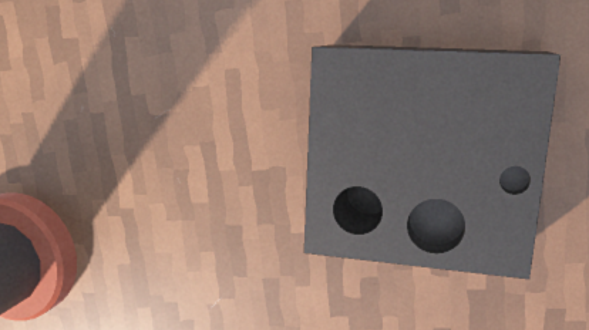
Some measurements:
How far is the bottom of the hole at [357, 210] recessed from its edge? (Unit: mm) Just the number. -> 43
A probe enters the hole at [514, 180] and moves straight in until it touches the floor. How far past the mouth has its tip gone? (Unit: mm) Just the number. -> 8
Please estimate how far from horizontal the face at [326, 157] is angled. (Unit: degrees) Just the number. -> 0
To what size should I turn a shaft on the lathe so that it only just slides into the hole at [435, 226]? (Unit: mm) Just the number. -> 29
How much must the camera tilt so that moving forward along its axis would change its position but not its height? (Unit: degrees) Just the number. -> 72
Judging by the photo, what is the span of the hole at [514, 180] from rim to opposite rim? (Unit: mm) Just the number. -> 14
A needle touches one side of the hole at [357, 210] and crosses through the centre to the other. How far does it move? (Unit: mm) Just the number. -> 26
